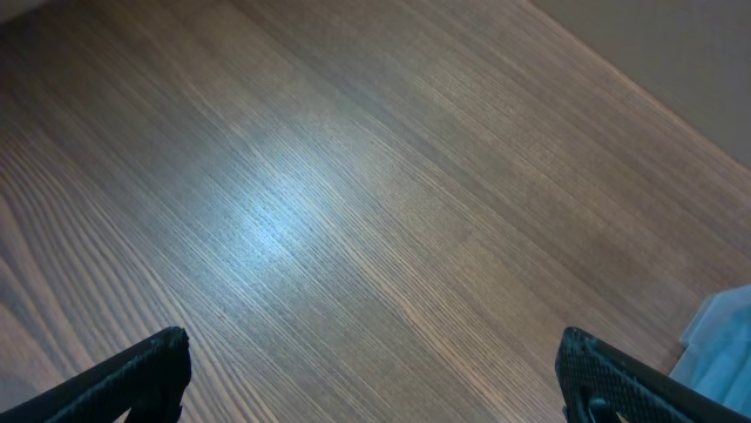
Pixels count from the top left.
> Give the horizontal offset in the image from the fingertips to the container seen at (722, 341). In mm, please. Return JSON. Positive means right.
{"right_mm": 281}
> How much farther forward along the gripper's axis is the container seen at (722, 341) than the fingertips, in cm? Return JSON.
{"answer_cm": 16.0}
